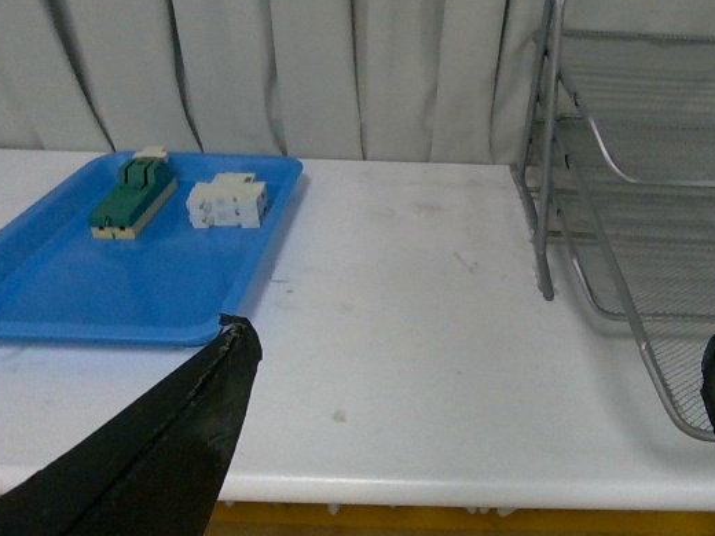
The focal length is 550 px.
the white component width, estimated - 83 mm
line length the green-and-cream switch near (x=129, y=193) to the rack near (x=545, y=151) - 450 mm
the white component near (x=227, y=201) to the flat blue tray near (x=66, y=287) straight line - 169 mm
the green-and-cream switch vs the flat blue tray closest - the flat blue tray
